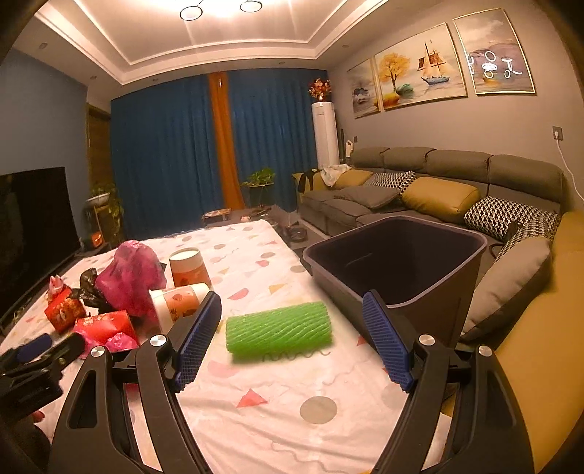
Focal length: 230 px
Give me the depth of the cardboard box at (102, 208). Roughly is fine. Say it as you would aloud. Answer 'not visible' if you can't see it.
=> not visible
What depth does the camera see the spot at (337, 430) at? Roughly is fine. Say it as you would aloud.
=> thirteen centimetres
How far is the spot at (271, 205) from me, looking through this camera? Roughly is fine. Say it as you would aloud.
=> one hundred fifty-four centimetres
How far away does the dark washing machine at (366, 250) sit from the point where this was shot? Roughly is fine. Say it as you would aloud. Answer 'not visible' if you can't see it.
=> not visible
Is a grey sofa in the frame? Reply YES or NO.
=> YES
